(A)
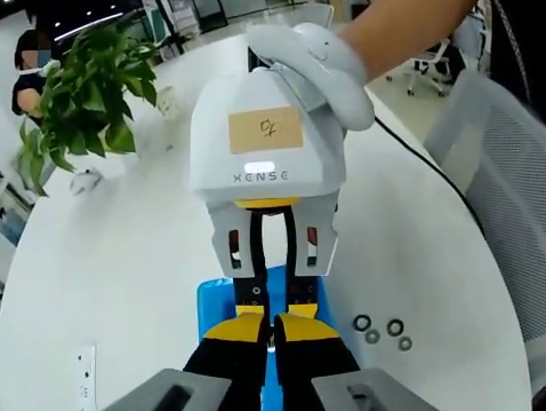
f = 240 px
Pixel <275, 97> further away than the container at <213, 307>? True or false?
false
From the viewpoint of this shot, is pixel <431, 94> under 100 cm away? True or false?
false
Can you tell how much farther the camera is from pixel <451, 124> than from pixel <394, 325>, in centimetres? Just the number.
8.6
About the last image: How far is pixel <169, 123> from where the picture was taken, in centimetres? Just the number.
59.2
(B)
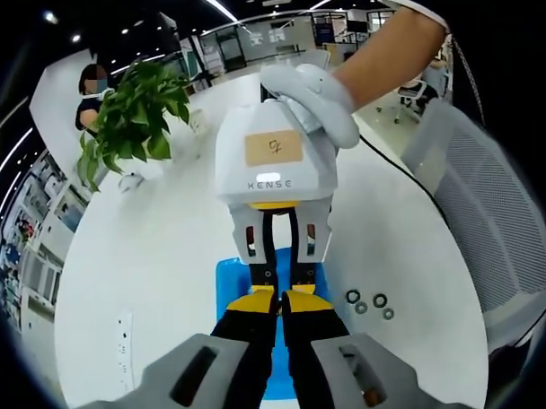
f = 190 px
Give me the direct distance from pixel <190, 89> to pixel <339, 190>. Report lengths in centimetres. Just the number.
280.4
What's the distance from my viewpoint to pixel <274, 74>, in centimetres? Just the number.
7.7
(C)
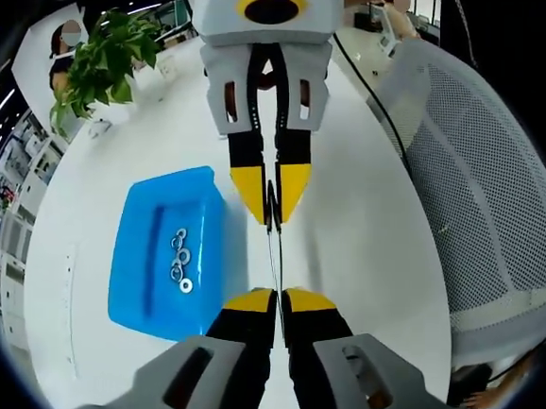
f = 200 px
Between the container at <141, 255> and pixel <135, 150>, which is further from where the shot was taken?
pixel <135, 150>
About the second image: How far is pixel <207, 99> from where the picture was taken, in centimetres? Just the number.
97.5
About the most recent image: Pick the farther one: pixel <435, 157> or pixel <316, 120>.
pixel <435, 157>
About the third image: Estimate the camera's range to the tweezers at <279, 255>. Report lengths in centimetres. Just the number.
18.8
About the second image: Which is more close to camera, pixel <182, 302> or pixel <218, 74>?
pixel <182, 302>
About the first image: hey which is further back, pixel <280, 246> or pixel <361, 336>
pixel <280, 246>
